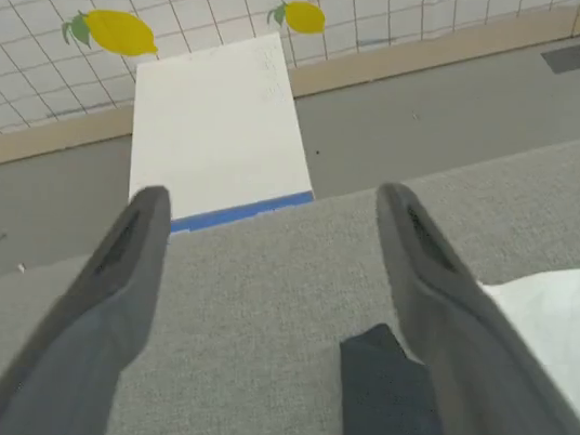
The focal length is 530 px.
### Estimate how far from the lens the white box located at (220, 118) is. Answer in a sentence.
The distance between the lens and the white box located at (220, 118) is 69.7 cm.

### How far is point (367, 373) from where the picture was taken? Tell me briefly.
From the lens, point (367, 373) is about 26.8 cm away.

### what is distance of the grey bench located at (236, 399) to the camera
Answer in a sentence.
The grey bench located at (236, 399) is at a depth of 27.8 cm.

### what is distance of point (31, 193) to the camera
Tell me briefly.
The camera depth at point (31, 193) is 86.8 cm.

### depth from camera for point (432, 163)
Tell me briefly.
Along the camera's viewing axis, point (432, 163) is 78.7 cm out.

### Find the distance between point (76, 65) and the camera. Answer in a sentence.
From where the picture was taken, point (76, 65) is about 76.1 cm away.

